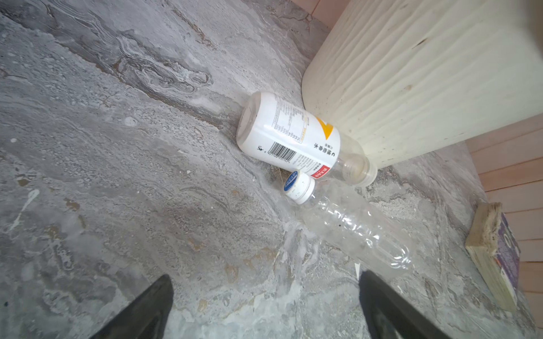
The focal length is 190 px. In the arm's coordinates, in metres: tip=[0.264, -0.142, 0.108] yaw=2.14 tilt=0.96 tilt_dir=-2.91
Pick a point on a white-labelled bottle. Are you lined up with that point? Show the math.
White-labelled bottle: pixel (289, 135)
Where the gripper would land if lowered straight down: (218, 276)
Error right in the picture ≈ 0.042 m
Error up in the picture ≈ 0.116 m
Picture right, in the arm's axes = (cos(yaw), sin(yaw)) = (cos(2.14), sin(2.14)) = (-0.539, 0.842)
Picture up, in the arm's axes = (-sin(yaw), cos(yaw)) = (-0.842, -0.539)
Move = error right * picture right + error up * picture up = 0.042 * (-0.539, 0.842) + 0.116 * (-0.842, -0.539) = (-0.120, -0.027) m
Goal = tip + move = (0.264, -0.142) + (-0.120, -0.027) = (0.144, -0.169) m
Distance to move = sqrt((-0.120)^2 + (-0.027)^2) = 0.123 m
Lined up (within 0.02 m)? 0.123 >= 0.02, so no
